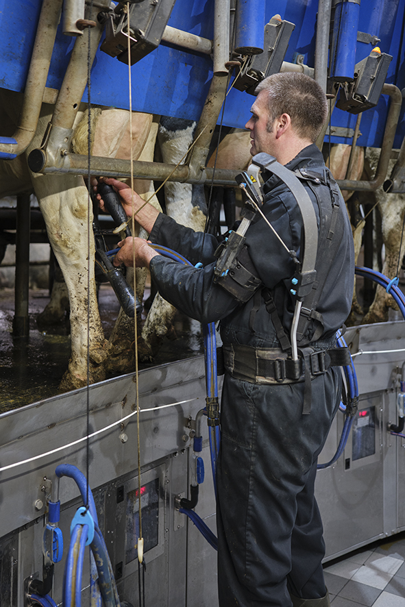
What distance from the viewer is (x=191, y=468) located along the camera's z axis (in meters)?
2.43

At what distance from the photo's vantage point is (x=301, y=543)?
2010 millimetres

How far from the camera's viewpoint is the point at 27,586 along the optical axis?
5.79ft

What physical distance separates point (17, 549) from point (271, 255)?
1115 millimetres

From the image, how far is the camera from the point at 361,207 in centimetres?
514

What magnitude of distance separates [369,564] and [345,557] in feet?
0.43

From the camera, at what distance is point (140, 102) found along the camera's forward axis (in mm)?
2422

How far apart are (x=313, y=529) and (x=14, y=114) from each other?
192 cm

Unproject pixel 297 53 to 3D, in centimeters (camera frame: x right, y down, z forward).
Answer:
(45, -118, 284)

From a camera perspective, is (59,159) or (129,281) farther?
(129,281)

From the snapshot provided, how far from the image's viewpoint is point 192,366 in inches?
91.8

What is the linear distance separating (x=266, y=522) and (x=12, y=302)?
4779 millimetres

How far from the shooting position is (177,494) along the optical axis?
2.37 meters

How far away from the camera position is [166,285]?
167cm

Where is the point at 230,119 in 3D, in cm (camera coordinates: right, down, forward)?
(13, -86, 280)

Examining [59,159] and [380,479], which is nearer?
[59,159]

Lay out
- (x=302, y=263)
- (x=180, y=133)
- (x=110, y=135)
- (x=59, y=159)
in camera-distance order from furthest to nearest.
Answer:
(x=180, y=133) > (x=110, y=135) > (x=59, y=159) > (x=302, y=263)

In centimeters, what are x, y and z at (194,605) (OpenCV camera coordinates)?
(-3, 121, 242)

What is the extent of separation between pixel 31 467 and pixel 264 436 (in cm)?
66

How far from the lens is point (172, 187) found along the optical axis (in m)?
3.21

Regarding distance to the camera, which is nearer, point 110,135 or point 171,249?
point 171,249

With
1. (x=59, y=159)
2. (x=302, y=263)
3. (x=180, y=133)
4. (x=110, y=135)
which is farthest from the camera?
(x=180, y=133)

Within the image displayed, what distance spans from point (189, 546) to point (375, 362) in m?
1.38
